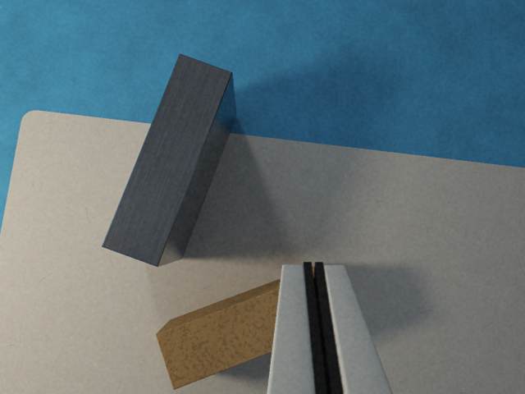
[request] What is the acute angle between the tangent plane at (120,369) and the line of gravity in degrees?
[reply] 90
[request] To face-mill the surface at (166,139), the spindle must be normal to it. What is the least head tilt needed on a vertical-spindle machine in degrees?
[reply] 0
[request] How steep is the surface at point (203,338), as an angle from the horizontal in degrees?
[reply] 0
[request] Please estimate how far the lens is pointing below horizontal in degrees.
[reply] 84
